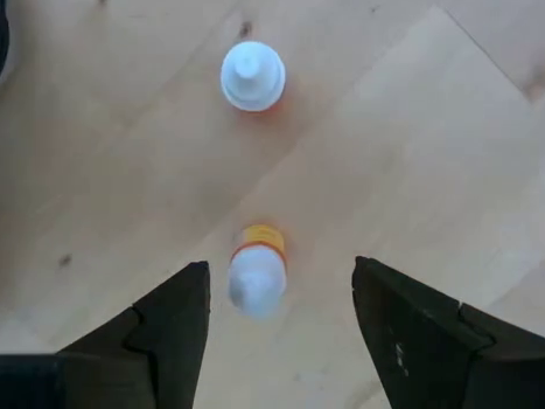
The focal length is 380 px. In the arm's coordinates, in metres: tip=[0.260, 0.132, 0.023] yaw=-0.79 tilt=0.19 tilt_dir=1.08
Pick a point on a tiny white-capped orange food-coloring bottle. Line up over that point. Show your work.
Tiny white-capped orange food-coloring bottle: at (258, 269)
Going straight down, the gripper lands at: (278, 268)
Gap right in the picture ~ -0.006 m
Gap up in the picture ~ 0.001 m
Picture right, in the arm's axes = (cos(yaw), sin(yaw)) = (cos(-0.79), sin(-0.79)) = (0.704, -0.710)
Picture up, in the arm's axes = (-sin(yaw), cos(yaw)) = (0.710, 0.704)
Move = gap right * picture right + gap up * picture up = -0.006 * (0.704, -0.710) + 0.001 * (0.710, 0.704) = (-0.004, 0.005) m
Goal = tip + move = (0.260, 0.132) + (-0.004, 0.005) = (0.256, 0.137) m
Distance to move = sqrt((-0.004)**2 + 0.005**2) = 0.006 m
Lined up to begin with (within 0.02 m)? 0.006 < 0.02, so yes
